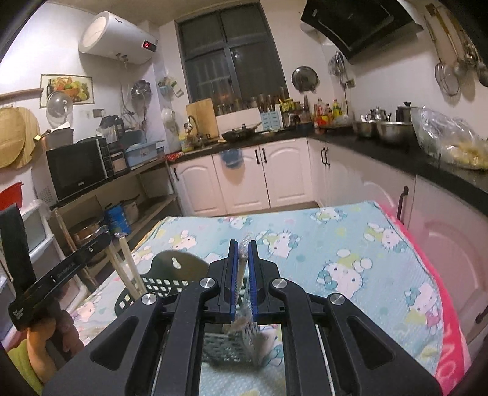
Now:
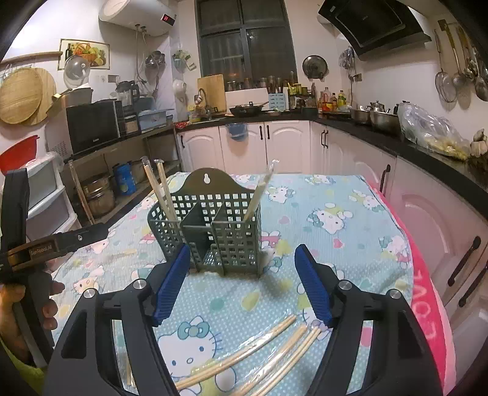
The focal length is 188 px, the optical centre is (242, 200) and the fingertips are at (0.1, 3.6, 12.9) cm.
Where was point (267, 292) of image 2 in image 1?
[267, 390]
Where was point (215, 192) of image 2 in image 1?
[189, 279]
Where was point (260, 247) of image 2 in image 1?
[259, 330]
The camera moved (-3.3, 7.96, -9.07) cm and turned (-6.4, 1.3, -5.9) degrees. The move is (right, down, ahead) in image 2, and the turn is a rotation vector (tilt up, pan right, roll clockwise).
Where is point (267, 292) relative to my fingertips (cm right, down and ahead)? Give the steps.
Match in image 1: (267, 390)
Lens distortion: too large to triangulate
Estimated depth ≈ 25.2 cm
Right of the camera ≈ 3.6 cm
Down from the camera ≈ 13.7 cm
From the fingertips = (right, down, depth) − fingertips = (3.6, 13.7, 25.2) − (0.1, 3.6, 12.9) = (3.5, 10.1, 12.3) cm
Between the fingers? no
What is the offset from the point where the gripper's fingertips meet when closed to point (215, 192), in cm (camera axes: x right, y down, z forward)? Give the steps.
Match in image 1: (189, 279)
Lens distortion: too large to triangulate
Estimated depth ≈ 31.0 cm
Right of the camera = (x − centre x) × depth ÷ focal length = (215 − 242) × 31.0 ÷ 188 = -4.5 cm
Down from the camera = (y − centre y) × depth ÷ focal length = (192 − 200) × 31.0 ÷ 188 = -1.3 cm
From the fingertips = (right, down, depth) − fingertips = (-4.5, -1.3, 31.0) − (0.1, 3.6, 12.9) = (-4.6, -4.9, 18.1) cm
Between the fingers? no
